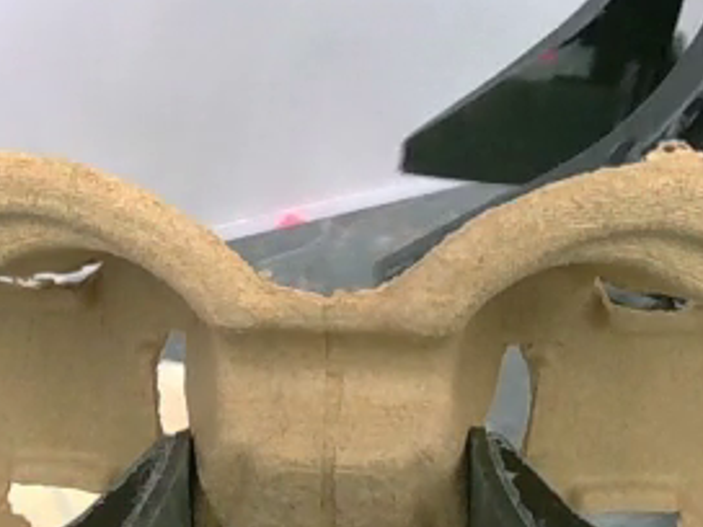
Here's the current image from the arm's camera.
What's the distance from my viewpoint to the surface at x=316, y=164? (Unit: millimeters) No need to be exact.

804

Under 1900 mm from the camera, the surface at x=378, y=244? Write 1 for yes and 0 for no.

1

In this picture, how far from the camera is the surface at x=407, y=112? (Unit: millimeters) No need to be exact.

792

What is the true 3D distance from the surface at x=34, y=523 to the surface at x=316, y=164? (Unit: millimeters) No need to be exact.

634

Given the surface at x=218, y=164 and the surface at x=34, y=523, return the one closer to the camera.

surface at x=34, y=523

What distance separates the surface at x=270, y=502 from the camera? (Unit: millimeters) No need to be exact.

134

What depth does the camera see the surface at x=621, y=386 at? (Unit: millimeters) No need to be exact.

172

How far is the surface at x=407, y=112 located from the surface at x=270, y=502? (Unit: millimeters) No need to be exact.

676

